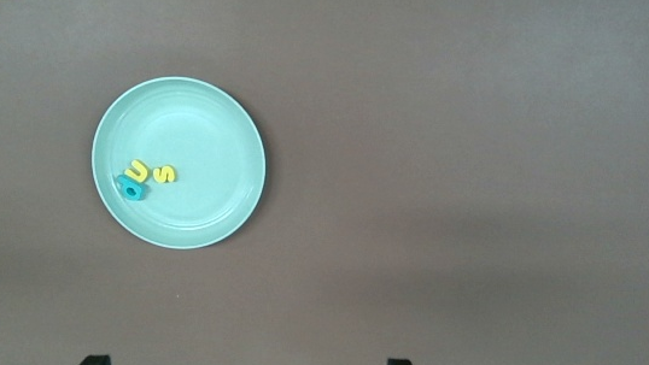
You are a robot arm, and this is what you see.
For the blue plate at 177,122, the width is 199 mm.
